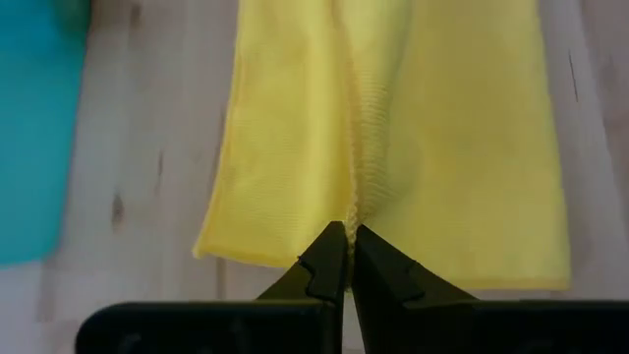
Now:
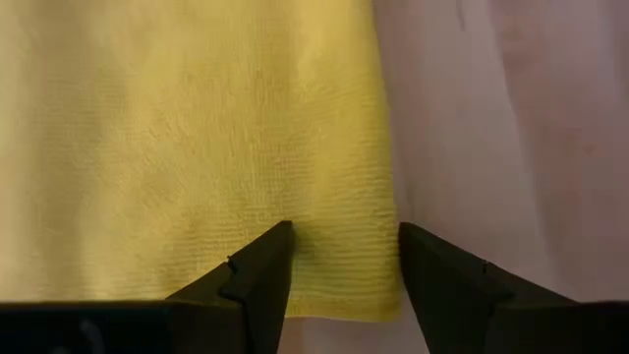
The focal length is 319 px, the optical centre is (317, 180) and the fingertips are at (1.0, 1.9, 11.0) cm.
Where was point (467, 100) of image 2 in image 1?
[588, 150]
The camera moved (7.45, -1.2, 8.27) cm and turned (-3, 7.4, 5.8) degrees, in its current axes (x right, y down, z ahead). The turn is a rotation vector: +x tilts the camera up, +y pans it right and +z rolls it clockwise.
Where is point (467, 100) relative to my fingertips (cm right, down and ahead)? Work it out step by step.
Match in image 1: (588, 150)
Lens distortion: too large to triangulate
Estimated depth ≈ 11.8 cm
Right of the camera = (x - centre x) * depth / focal length = (467 - 317) * 11.8 / 319 = 5.5 cm
Down from the camera = (y - centre y) * depth / focal length = (100 - 180) * 11.8 / 319 = -3.0 cm
Offset = (right, down, depth) - fingertips = (5.5, -3.0, 11.8) - (1.0, 1.9, 11.0) = (4.5, -4.9, 0.8) cm
Would closing now pinch that exact spot? no
